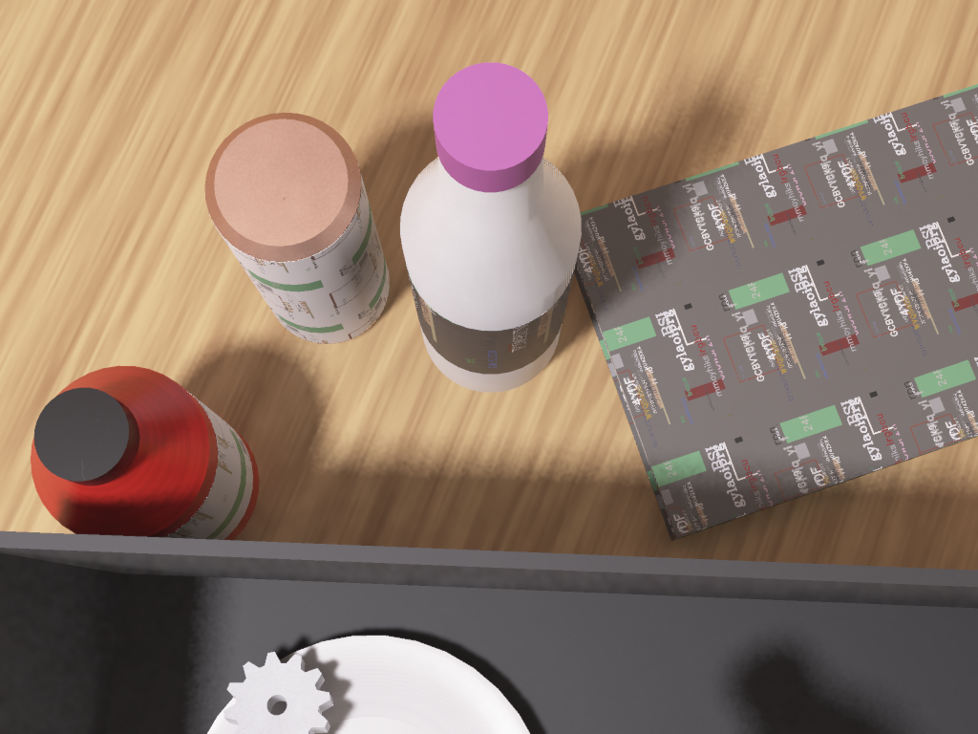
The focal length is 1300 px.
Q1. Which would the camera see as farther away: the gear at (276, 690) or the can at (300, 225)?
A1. gear

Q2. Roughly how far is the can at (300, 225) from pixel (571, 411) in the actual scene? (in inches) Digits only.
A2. 6.7

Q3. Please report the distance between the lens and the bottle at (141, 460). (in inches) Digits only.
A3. 16.9

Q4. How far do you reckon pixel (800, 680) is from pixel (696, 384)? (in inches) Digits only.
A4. 5.0

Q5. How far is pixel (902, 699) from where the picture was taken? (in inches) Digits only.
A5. 20.8

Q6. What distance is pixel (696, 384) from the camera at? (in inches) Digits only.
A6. 21.3

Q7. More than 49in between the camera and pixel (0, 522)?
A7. no

